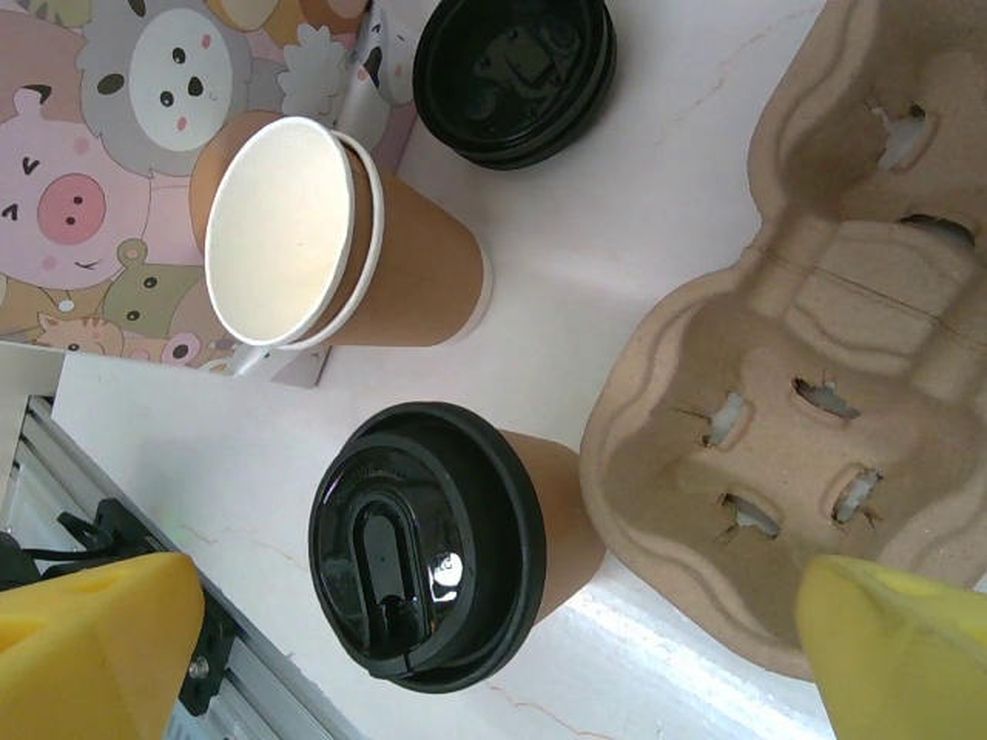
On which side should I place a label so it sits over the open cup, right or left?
left

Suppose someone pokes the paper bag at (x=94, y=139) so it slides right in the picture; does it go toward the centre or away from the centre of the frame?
toward the centre

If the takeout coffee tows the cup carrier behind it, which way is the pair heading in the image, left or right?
left

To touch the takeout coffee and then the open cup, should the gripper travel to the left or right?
left

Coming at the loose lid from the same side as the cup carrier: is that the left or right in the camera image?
right

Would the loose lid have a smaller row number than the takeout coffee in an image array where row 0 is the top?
yes

